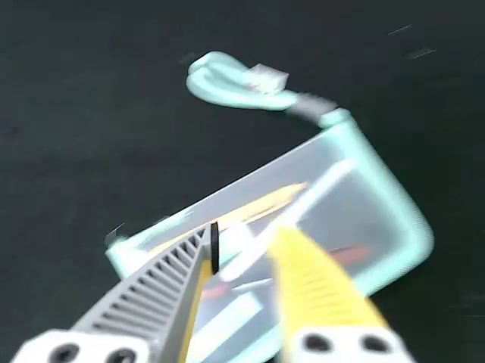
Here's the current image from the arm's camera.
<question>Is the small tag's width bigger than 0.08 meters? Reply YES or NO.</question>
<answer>NO.</answer>
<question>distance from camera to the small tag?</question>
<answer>0.299 meters.</answer>
